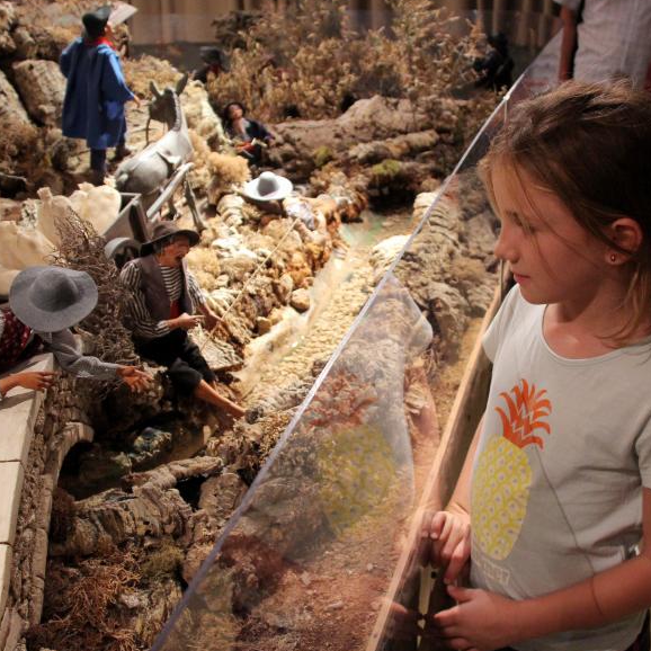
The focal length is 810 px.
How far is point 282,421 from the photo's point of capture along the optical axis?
3900mm

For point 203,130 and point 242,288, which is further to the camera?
point 203,130

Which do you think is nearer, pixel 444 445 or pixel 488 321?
pixel 444 445

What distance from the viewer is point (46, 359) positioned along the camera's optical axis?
10.8 ft

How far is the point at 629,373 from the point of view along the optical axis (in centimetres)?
124

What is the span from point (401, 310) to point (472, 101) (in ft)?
18.3

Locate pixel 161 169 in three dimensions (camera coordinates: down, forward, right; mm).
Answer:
(-1016, 5298, -1067)

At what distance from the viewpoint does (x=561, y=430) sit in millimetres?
1318

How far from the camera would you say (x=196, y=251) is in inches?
210

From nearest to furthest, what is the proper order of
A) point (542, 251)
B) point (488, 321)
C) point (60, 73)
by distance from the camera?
point (542, 251), point (488, 321), point (60, 73)

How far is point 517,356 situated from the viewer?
4.69ft

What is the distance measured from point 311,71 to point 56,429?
18.3ft

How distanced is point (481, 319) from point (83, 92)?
3761 millimetres

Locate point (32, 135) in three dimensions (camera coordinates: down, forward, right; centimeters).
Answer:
(-141, 607, -219)

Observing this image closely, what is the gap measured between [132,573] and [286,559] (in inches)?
62.5

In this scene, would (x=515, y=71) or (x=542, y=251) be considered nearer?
(x=542, y=251)

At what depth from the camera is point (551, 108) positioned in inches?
48.7

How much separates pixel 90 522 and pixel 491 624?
90.6 inches

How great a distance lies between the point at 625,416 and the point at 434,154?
20.1ft

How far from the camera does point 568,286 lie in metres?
1.29

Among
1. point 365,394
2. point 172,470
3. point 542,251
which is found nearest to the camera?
point 542,251

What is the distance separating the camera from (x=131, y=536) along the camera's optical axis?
131 inches

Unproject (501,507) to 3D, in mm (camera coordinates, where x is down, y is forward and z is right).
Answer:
(325, 1447, 315)
